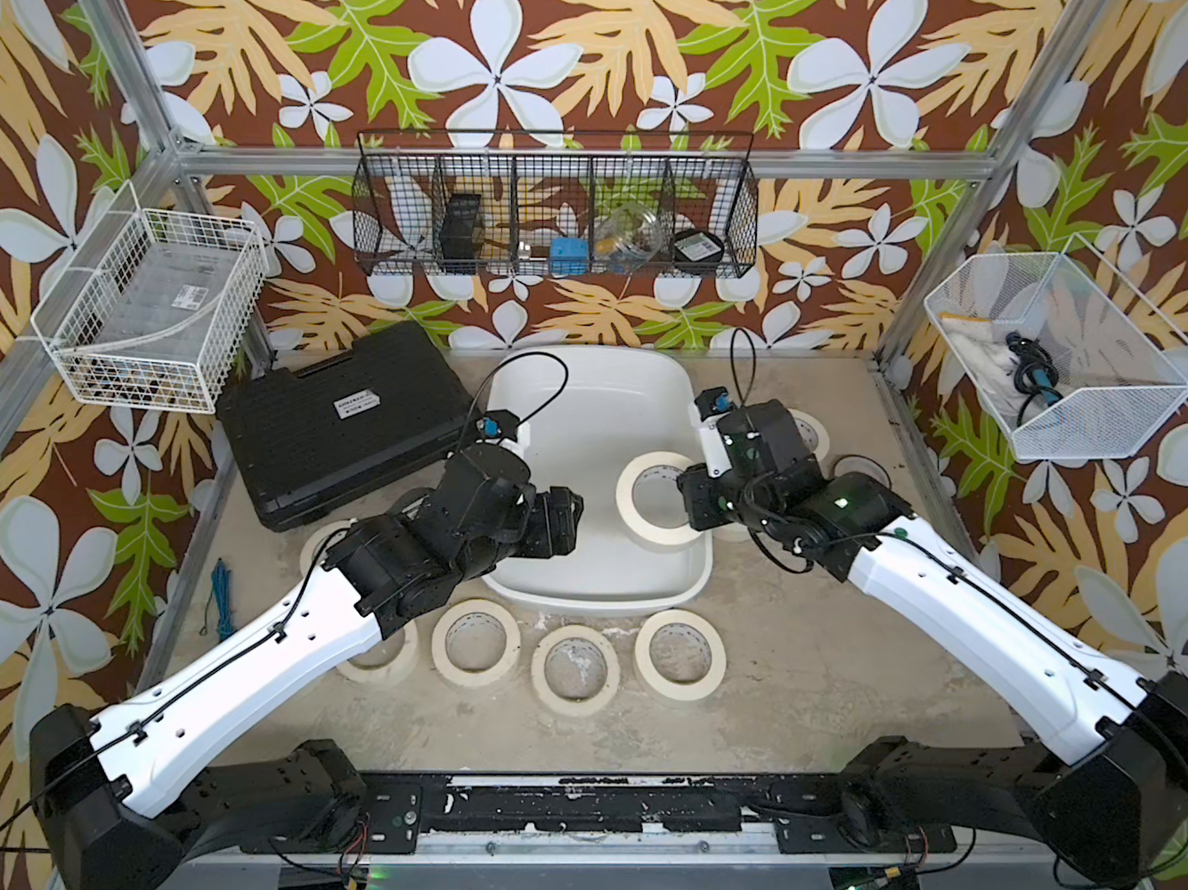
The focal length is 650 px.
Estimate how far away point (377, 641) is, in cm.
48.1
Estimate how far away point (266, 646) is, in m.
0.450
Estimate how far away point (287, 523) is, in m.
0.964
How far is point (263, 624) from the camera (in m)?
0.459
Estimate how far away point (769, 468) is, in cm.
58.5
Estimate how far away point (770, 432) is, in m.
0.575
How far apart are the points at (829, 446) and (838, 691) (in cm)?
38.4
